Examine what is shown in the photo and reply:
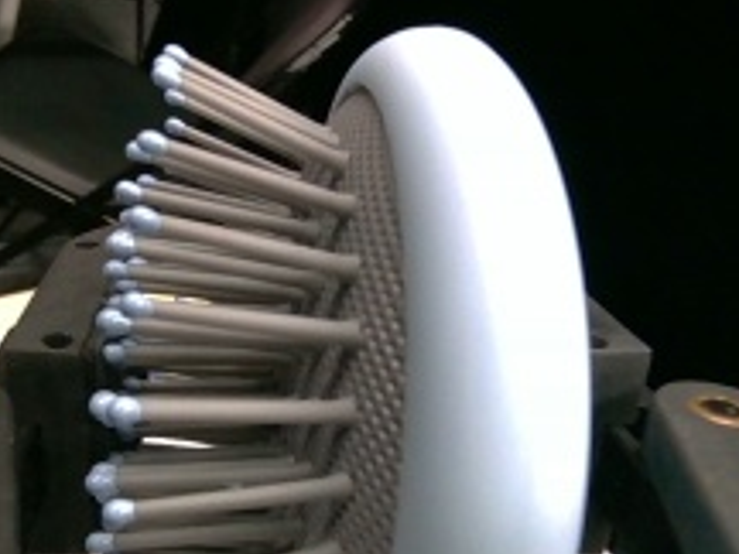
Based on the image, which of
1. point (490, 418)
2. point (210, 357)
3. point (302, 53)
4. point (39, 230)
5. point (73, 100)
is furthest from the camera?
point (73, 100)

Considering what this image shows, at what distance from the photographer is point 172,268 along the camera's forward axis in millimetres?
85

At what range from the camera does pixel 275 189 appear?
0.089 metres

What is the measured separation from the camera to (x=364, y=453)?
77 millimetres

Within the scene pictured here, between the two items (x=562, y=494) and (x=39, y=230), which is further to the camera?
(x=39, y=230)

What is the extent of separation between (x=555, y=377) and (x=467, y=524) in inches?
0.58

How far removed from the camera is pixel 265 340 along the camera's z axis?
0.083 metres

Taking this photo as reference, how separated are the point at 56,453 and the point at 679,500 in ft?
0.211

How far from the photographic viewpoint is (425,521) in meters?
0.066

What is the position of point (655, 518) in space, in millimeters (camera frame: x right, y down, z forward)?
(28, 24, 79)

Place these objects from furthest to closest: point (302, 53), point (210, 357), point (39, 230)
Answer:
point (39, 230) > point (302, 53) > point (210, 357)

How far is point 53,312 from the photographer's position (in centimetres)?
8.8

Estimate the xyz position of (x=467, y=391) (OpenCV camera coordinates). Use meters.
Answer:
(0.008, 0.010, 0.066)

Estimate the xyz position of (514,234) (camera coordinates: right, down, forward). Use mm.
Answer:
(13, -4, 71)

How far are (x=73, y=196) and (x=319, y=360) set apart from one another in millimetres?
883

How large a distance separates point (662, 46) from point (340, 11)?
428mm

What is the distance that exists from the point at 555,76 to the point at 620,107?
9.3cm

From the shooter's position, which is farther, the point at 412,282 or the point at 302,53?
the point at 302,53

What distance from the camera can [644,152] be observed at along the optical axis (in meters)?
1.011

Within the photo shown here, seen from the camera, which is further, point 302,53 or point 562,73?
point 562,73

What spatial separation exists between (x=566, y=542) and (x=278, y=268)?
0.041 metres

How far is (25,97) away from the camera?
3.158ft

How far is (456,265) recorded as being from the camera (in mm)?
69
